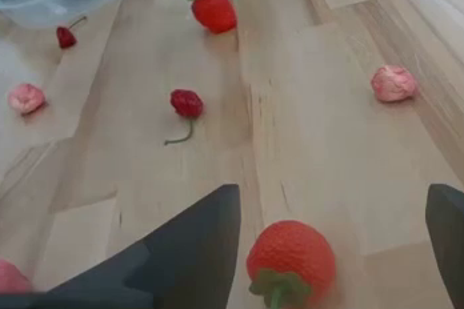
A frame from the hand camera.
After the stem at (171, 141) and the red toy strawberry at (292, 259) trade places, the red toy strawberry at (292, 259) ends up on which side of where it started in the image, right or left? left
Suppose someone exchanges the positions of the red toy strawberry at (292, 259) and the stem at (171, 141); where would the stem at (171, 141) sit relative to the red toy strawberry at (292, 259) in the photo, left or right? right
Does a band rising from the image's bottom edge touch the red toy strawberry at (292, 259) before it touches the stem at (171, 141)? yes
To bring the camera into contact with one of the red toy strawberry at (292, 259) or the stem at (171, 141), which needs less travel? the red toy strawberry
